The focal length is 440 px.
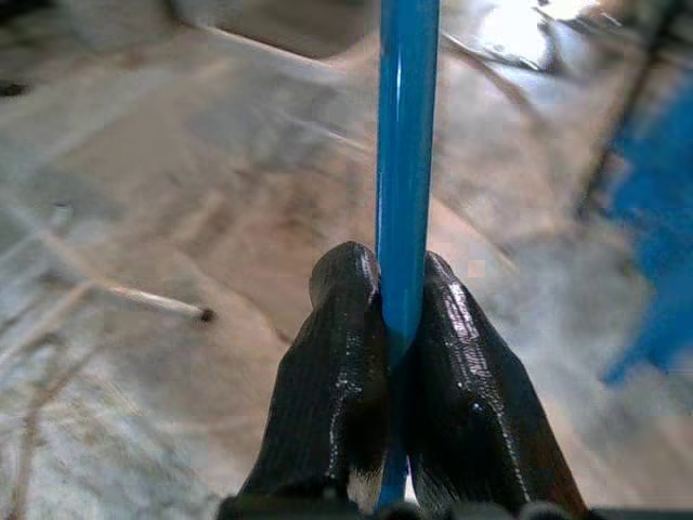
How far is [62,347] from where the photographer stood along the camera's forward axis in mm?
960

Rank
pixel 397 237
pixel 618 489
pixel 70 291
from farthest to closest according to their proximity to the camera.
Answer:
1. pixel 70 291
2. pixel 618 489
3. pixel 397 237

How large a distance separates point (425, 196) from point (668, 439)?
3.243 ft

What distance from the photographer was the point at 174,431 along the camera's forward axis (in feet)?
2.78

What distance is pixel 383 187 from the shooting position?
66 mm

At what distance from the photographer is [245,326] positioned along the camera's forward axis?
0.95 m

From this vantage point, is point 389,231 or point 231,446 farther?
point 231,446

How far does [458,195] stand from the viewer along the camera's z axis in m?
1.10

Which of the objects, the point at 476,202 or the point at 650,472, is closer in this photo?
the point at 650,472

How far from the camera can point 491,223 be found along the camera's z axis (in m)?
1.04

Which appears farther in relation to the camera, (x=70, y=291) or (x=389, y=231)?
(x=70, y=291)

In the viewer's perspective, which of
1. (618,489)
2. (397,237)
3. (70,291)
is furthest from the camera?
(70,291)

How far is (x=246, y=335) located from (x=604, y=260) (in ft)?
2.60

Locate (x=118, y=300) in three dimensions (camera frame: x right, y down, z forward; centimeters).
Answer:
(-52.4, 10.1, 101.2)

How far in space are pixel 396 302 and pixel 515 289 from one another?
0.94 meters

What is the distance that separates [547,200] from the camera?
3.487ft

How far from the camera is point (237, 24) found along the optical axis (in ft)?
2.86

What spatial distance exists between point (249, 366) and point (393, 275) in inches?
34.94

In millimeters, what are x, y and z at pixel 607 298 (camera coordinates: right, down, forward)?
(541, 86, 909)

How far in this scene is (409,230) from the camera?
6.5cm

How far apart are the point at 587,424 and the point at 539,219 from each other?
0.46 meters

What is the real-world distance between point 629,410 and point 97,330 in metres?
1.09

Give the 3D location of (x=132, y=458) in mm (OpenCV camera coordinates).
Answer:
(-402, 380, 829)
